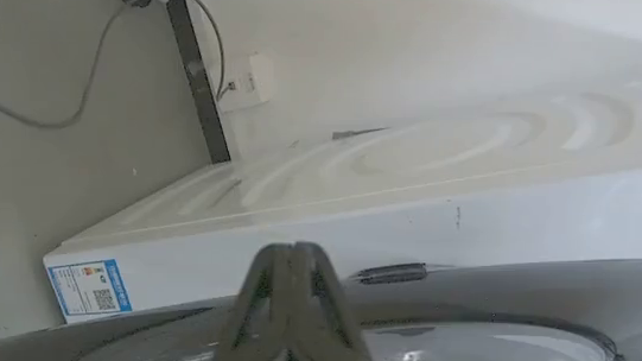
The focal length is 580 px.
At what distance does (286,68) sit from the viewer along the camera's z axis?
114.9 centimetres

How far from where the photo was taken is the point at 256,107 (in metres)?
1.178

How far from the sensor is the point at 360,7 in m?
1.094

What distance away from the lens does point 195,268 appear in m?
0.677

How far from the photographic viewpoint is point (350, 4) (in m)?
1.097

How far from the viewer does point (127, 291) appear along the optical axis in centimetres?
70.9

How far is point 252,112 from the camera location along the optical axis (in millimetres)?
1182

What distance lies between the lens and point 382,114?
3.648ft
